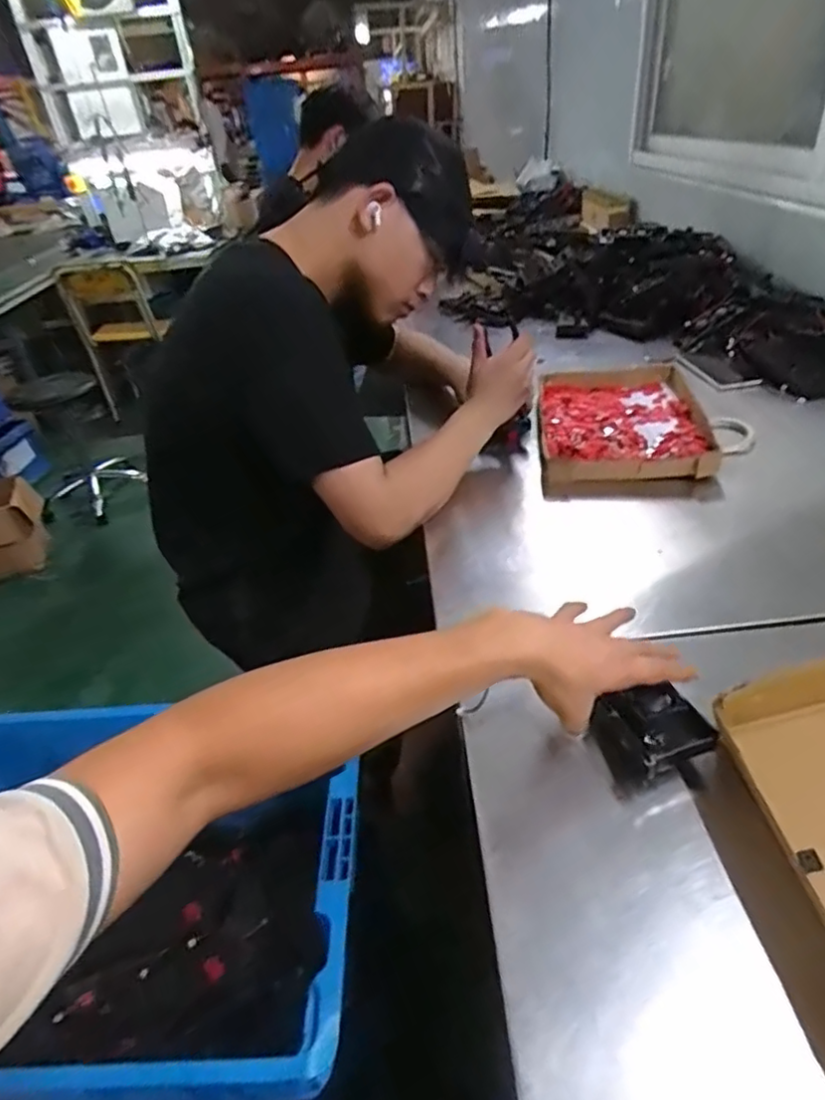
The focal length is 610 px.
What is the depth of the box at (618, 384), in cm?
93.1
